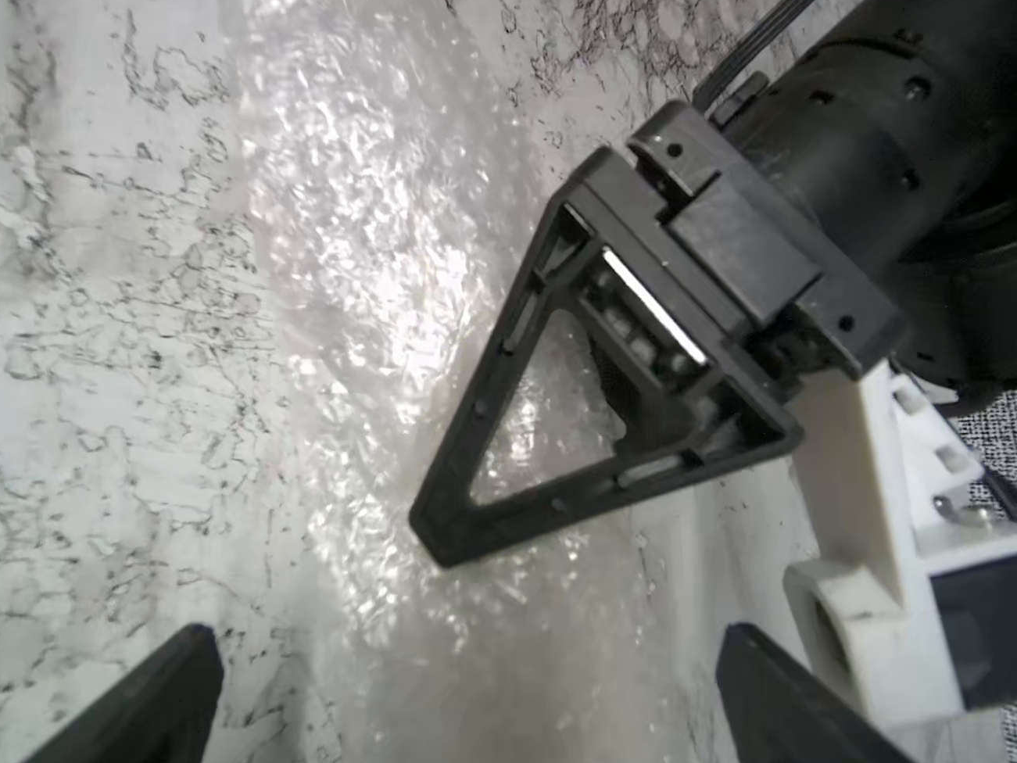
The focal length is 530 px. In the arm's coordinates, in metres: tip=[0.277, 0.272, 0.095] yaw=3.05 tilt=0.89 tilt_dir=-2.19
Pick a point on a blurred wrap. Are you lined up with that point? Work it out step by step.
Blurred wrap: at (373, 233)
Spot straight below the gripper: (337, 605)
Error right in the picture ≈ 0.002 m
Error up in the picture ≈ 0.118 m
Picture right, in the arm's axes = (cos(yaw), sin(yaw)) = (cos(3.05), sin(3.05)) = (-0.996, 0.091)
Picture up, in the arm's axes = (-sin(yaw), cos(yaw)) = (-0.091, -0.996)
Move = error right · picture right + error up · picture up = 0.002 · (-0.996, 0.091) + 0.118 · (-0.091, -0.996) = (-0.013, -0.117) m
Goal = tip + move = (0.277, 0.272) + (-0.013, -0.117) = (0.264, 0.155) m
Length of the move = √((-0.013)² + (-0.117)²) = 0.118 m
Lined up (within 0.02 m)? 0.118 ≥ 0.02, so no
